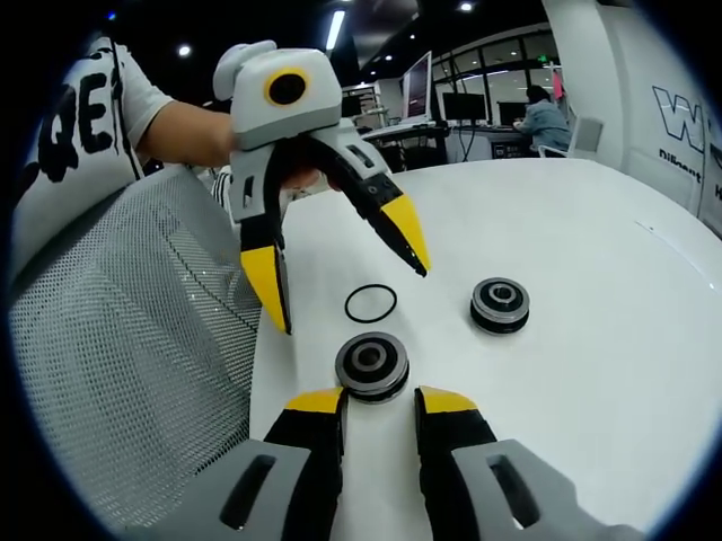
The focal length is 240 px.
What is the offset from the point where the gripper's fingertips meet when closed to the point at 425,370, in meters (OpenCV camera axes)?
(0.028, -0.006, 0.008)

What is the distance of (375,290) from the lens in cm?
20.5

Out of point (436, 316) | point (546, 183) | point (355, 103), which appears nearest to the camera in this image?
point (436, 316)

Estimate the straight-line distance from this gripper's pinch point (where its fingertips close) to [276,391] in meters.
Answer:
0.070

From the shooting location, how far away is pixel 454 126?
202.5cm

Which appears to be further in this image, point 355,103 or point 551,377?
point 355,103

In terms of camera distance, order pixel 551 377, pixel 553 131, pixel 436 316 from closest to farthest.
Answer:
pixel 551 377, pixel 436 316, pixel 553 131

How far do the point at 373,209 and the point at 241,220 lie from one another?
0.080 metres

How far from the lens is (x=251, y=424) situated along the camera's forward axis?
0.118 meters

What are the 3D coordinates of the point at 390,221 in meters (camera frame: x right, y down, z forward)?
(0.011, -0.032, 0.136)

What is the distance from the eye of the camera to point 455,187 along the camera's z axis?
0.391 m

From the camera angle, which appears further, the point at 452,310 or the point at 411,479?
the point at 452,310

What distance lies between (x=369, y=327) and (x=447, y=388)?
7.2 centimetres

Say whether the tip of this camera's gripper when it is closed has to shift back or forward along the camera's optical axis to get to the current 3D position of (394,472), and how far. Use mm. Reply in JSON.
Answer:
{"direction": "back", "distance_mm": 39}

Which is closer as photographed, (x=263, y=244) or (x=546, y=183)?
(x=263, y=244)

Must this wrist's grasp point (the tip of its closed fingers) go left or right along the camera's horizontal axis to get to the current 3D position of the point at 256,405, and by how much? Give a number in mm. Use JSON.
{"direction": "left", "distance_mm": 81}

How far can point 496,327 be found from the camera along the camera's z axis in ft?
0.445

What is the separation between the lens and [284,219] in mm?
426

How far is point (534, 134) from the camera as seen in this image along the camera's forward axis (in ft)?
4.547

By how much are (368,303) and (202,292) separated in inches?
5.74

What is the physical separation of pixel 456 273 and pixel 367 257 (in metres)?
0.095

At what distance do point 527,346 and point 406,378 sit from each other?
0.267ft

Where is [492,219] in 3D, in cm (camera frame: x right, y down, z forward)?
(15.2, -7.4, 27.0)

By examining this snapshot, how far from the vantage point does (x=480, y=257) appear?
21.1 centimetres

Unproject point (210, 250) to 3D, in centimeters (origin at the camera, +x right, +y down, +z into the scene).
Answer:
(-16.2, -2.7, 20.0)

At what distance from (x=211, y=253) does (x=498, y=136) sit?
2172 mm

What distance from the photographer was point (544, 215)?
25.9 centimetres
